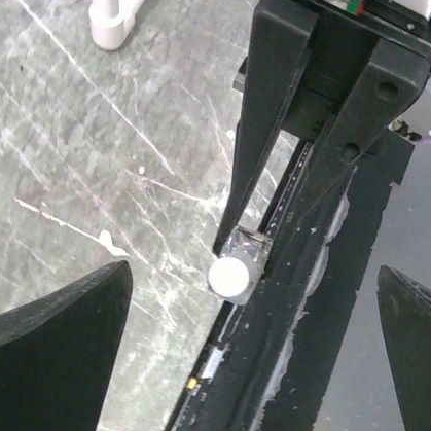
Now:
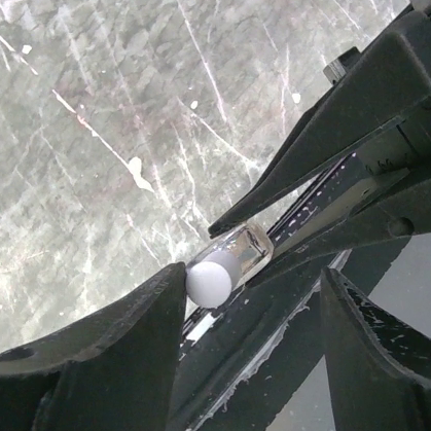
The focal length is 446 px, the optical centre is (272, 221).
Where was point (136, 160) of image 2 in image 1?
[105, 233]
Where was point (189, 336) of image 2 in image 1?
[204, 375]
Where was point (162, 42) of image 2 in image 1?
[97, 129]
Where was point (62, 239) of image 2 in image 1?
hidden
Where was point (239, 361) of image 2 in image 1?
[259, 384]
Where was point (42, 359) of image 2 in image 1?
on the gripper
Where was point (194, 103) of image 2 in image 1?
[141, 168]
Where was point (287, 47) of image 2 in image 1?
[208, 96]
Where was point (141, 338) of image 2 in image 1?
on the gripper
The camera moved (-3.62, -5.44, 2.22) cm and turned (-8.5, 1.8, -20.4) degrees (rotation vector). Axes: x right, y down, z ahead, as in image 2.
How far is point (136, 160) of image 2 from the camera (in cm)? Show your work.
Same point in image 1: (105, 233)
Lens distortion: small
Corrected for the turn = (105, 233) rotated by (8.5, -1.8, 20.4) degrees = (104, 104)
Shift in y = 104 - 160 = -56 px
Pixels from centre = 104 - 221 = -117 px
Depth = (focal length * move down - pixels from centre * move ahead) / shift = (446 * (-5.44) - (-117) * 2.22) / (-56) = (-2426.24 - (-259.74)) / (-56) = -2166.5 / (-56) = 38.7 cm
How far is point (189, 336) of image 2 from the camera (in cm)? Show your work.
Same point in image 1: (204, 375)
Lens distortion: small
Corrected for the turn = (204, 375) rotated by (8.5, -1.8, 20.4) degrees = (156, 272)
Shift in y = 272 - 336 = -64 px
Pixels from centre = 272 - 221 = 51 px
Depth = (focal length * move down - pixels from centre * move ahead) / shift = (446 * (-5.44) - 51 * 2.22) / (-64) = (-2426.24 - 113.22) / (-64) = -2539.46 / (-64) = 39.7 cm
